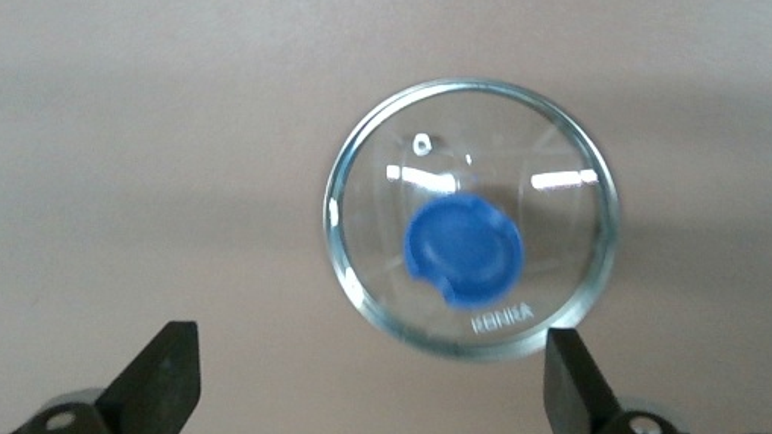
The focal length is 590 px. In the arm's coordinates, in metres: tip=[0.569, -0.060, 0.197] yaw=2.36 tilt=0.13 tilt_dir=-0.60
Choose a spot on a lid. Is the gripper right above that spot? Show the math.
Lid: pixel (472, 216)
Spot straight below the gripper: (427, 225)
Offset right in the image ≈ 0.024 m
Offset up in the image ≈ 0.006 m
Image right, in the arm's axes = (cos(yaw), sin(yaw)) = (cos(2.36), sin(2.36)) = (-0.710, 0.704)
Image up, in the arm's axes = (-sin(yaw), cos(yaw)) = (-0.704, -0.710)
Move = offset right × image right + offset up × image up = 0.024 × (-0.710, 0.704) + 0.006 × (-0.704, -0.710) = (-0.021, 0.013) m
Target = tip + move = (0.569, -0.060) + (-0.021, 0.013) = (0.548, -0.047) m
Length of the move = √((-0.021)² + 0.013²) = 0.025 m
Lined up (within 0.02 m)? 0.025 ≥ 0.02, so no
